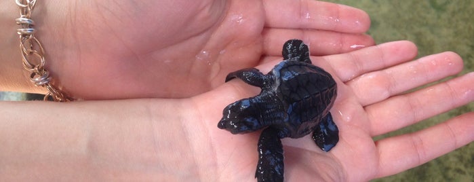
Query: Looking at the turtle shell, how wide is it?
[1] 28 millimetres
[2] 19 millimetres
[3] 42 millimetres
[4] 13 millimetres
Result: 3
Query: What distance is the turtle shell from the camera at?
[1] 206 millimetres
[2] 305 millimetres
Result: 2
